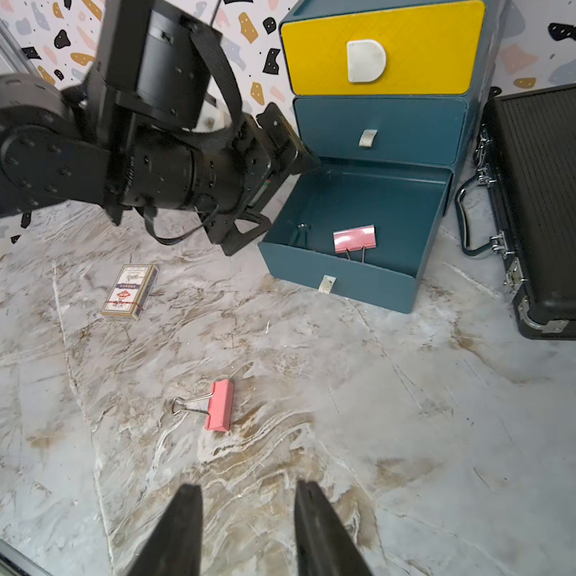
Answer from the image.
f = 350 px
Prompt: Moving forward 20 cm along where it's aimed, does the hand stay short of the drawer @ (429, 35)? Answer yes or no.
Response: Yes.

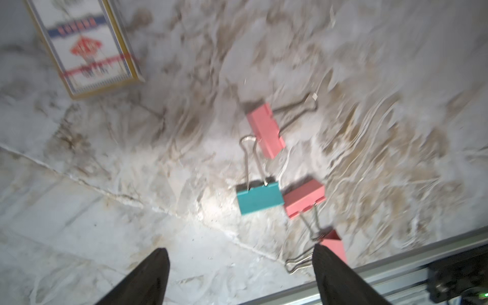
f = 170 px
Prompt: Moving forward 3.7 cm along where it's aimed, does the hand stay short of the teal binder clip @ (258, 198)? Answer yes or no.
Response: Yes.

